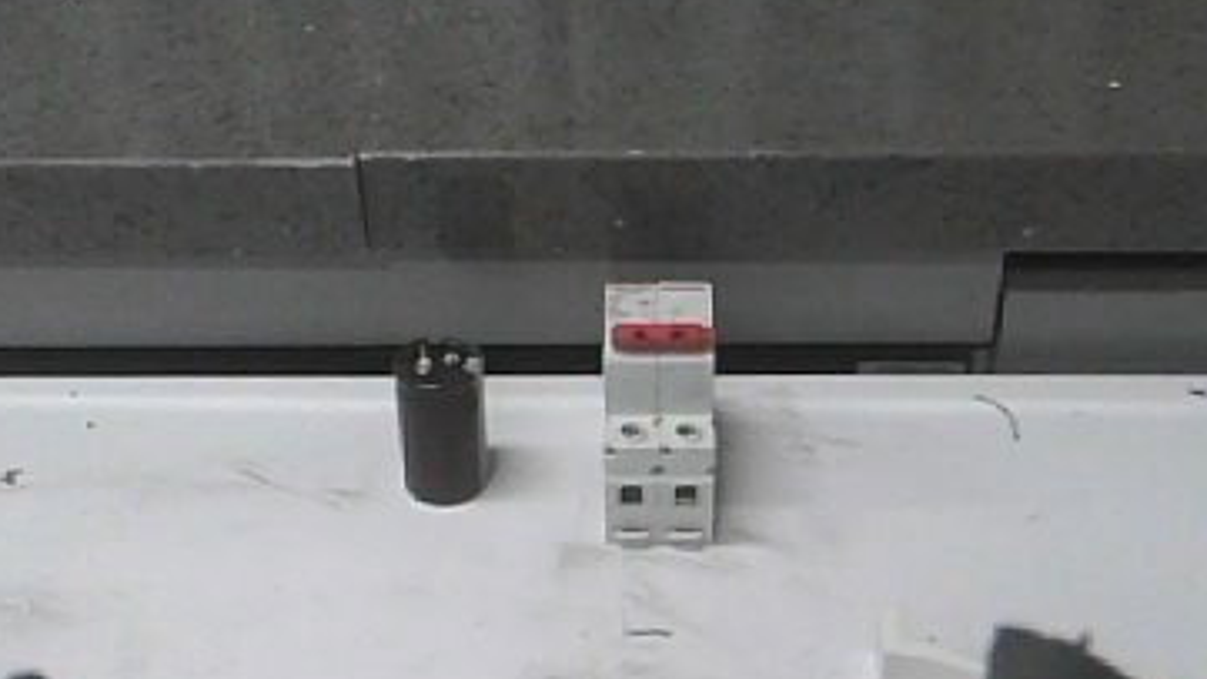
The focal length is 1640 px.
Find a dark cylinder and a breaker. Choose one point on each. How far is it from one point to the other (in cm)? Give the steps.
Dark cylinder: at (436, 372), depth: about 54.1 cm
Breaker: at (660, 329), depth: about 51.7 cm
Offset in the image plane: about 7.3 cm
Depth offset = 54.1 - 51.7 = 2.4 cm
Straight-line distance = sqrt(offset in the image plane^2 + depth offset^2) = sqrt(7.3^2 + 2.4^2) = 7.7 cm
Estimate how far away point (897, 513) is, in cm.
54.6
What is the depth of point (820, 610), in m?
0.51
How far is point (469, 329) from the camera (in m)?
0.62
